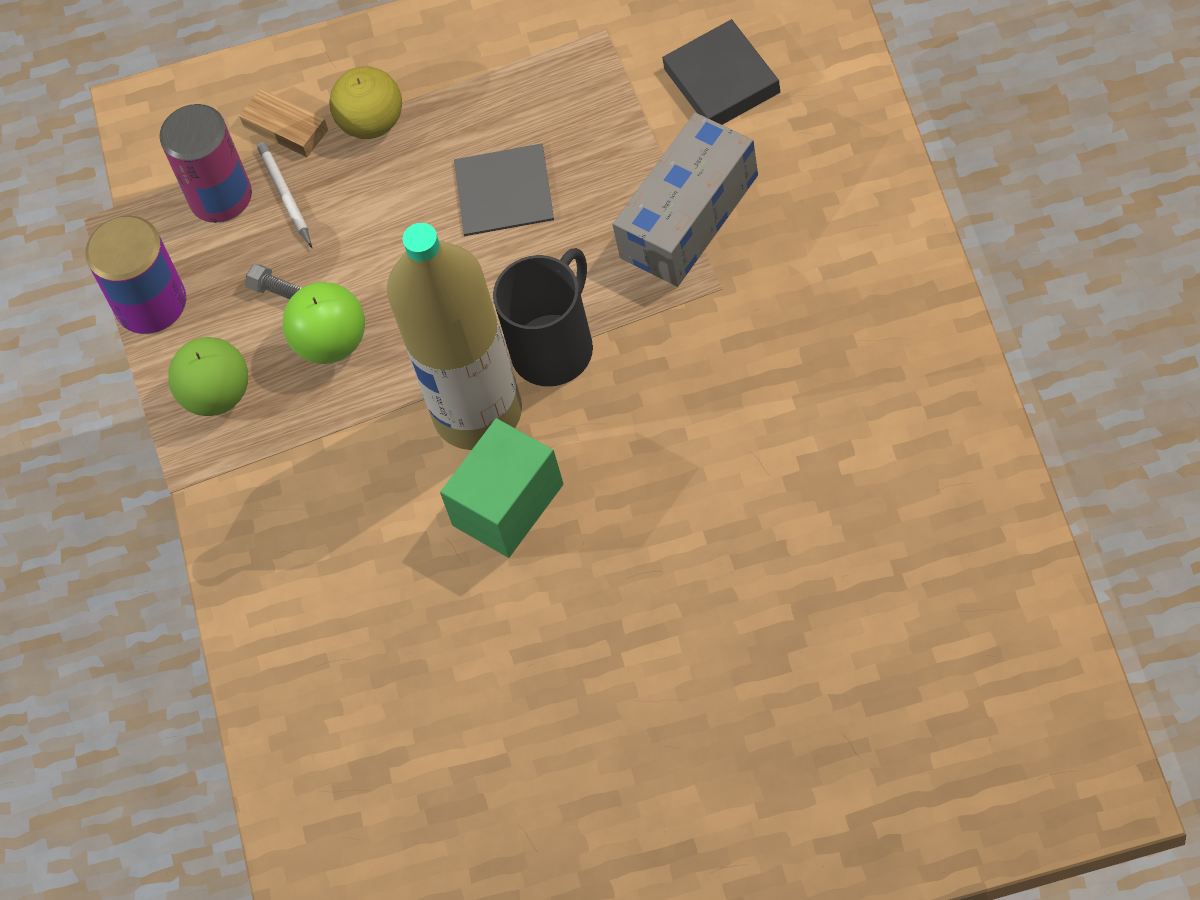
Could you estimate how far the bolt at (268, 282) is from the camera?
A) 2.8m
B) 1.2m
C) 1.8m
D) 0.8m
A
From the mug at (545, 317), how far is pixel (186, 400)?
A) 0.2m
B) 0.4m
B
Using depth, how far is the tile at (503, 189) from the can at (206, 163)?
A) 0.1m
B) 0.3m
C) 1.4m
D) 0.6m
B
